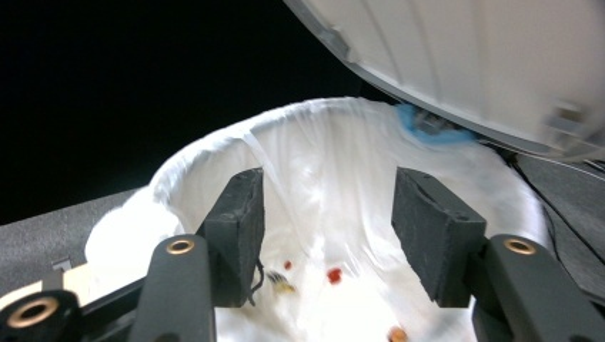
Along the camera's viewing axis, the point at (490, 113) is 18.3 centimeters out.
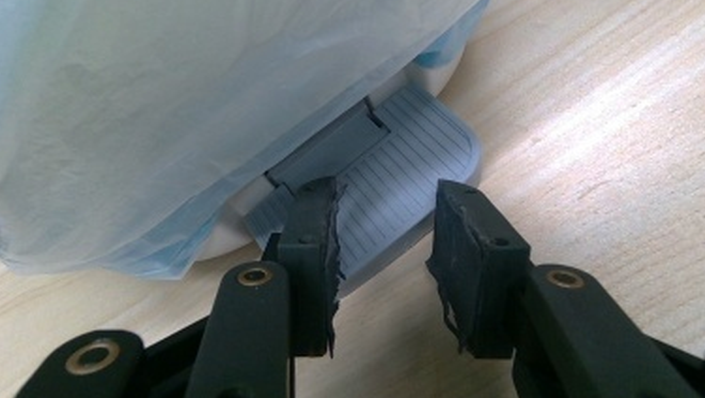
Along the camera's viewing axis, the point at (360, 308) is 11.1 centimeters out.
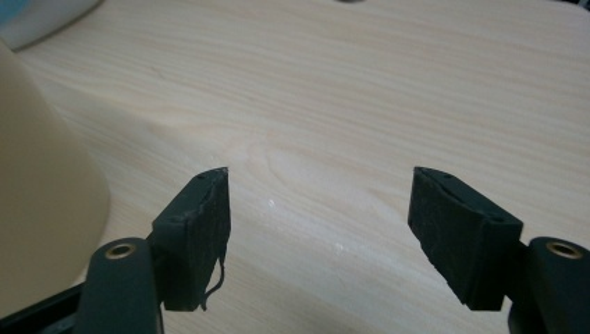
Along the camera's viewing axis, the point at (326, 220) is 16.7 centimeters out.
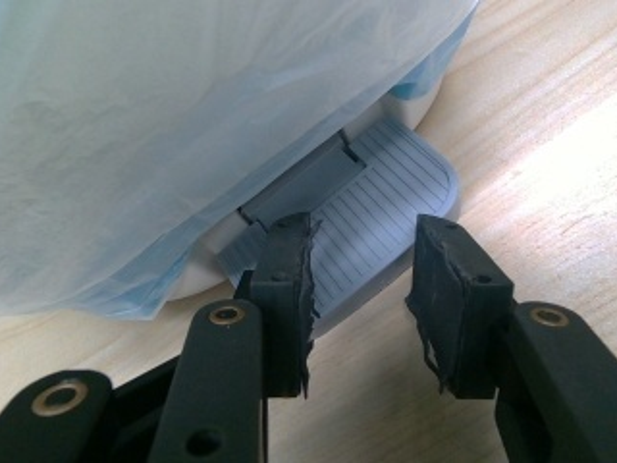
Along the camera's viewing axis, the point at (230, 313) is 7.0 centimeters out.
